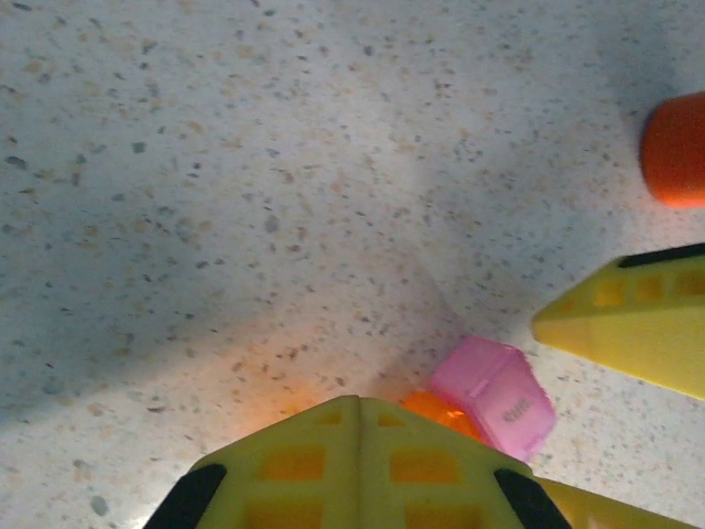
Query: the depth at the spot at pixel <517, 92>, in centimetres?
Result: Approximately 16.2 centimetres
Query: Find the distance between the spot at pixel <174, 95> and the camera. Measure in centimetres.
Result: Approximately 11.0 centimetres
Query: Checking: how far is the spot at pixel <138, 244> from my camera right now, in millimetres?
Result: Approximately 109 millimetres
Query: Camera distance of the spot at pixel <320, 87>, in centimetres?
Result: Approximately 12.7 centimetres
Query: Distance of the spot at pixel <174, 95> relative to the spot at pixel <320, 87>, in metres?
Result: Approximately 0.041 metres
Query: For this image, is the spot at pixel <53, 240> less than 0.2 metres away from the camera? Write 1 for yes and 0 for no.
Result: 1
